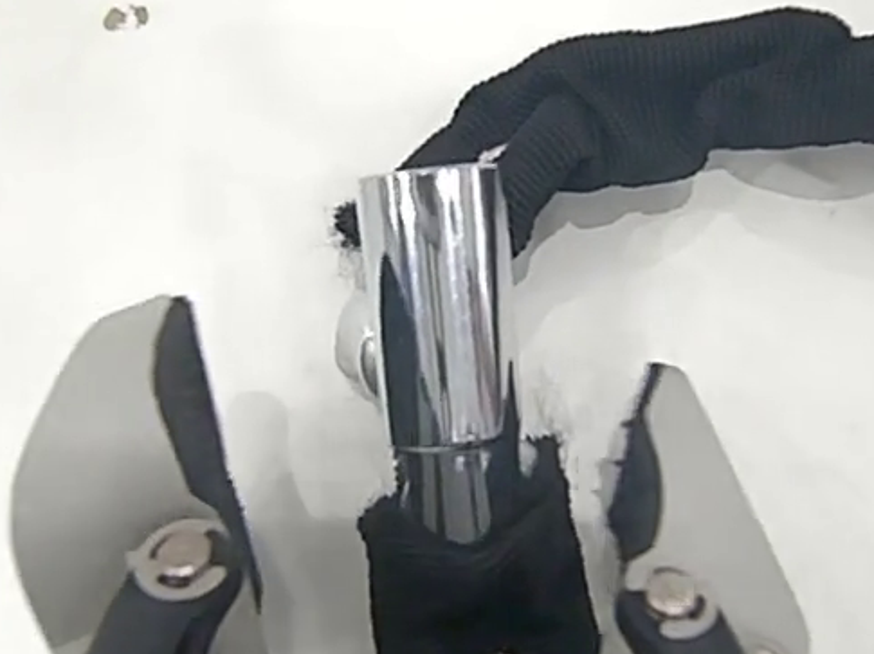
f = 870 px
Query: Any idea how wide the chrome cylinder is? [inches]
Result: 0.6 inches
Query: Can u tell how long the chrome cylinder is
[inches]
Result: 1.9 inches
